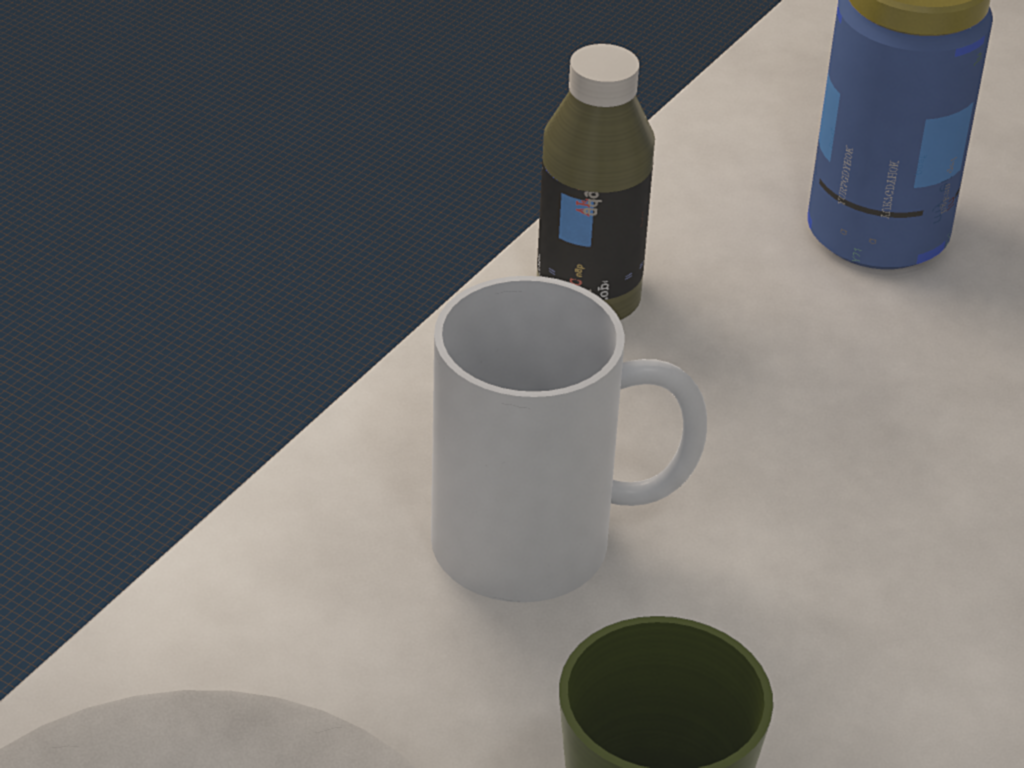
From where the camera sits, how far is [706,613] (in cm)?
95.0

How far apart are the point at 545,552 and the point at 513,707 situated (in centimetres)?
6.5

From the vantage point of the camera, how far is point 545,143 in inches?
41.12

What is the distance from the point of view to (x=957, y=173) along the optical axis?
3.612ft

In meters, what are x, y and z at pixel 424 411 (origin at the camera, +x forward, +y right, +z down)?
(1.038, -0.039, 0.012)

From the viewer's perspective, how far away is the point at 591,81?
1014 mm

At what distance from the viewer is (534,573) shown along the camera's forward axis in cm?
94.1

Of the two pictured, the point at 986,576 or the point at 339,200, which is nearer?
the point at 986,576

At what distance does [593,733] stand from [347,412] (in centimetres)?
26.0

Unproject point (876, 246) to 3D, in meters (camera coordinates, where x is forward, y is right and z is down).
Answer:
(1.112, 0.173, -0.065)

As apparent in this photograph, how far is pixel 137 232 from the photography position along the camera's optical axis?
2606 millimetres

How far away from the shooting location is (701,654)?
81.2 cm

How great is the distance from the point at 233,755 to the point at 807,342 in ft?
1.17

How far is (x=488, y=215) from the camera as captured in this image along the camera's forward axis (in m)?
2.65

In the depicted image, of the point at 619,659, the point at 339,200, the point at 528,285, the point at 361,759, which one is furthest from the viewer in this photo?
the point at 339,200

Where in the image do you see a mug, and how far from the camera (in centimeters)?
(538,447), 89.6 centimeters

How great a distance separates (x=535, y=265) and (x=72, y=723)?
355 millimetres

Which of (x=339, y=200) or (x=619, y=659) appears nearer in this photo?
(x=619, y=659)
